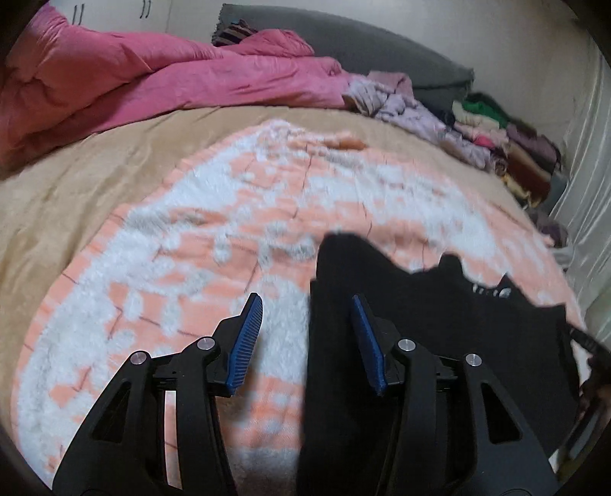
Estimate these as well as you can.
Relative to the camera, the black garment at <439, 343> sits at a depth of 0.133 m.
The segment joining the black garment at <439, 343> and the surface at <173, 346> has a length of 0.176 m.
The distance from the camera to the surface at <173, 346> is 0.121 m.
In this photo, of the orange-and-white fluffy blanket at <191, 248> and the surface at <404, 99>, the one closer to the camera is the orange-and-white fluffy blanket at <191, 248>.
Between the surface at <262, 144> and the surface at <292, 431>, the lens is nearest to the surface at <292, 431>.
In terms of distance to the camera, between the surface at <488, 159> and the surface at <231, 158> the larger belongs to the surface at <488, 159>.
